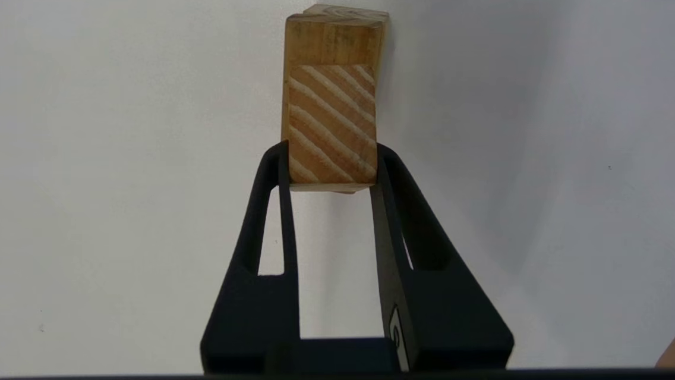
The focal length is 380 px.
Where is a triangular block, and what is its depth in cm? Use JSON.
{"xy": [331, 125], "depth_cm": 10.7}
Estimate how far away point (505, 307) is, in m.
0.209
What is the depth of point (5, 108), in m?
0.208
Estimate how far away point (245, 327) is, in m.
0.068
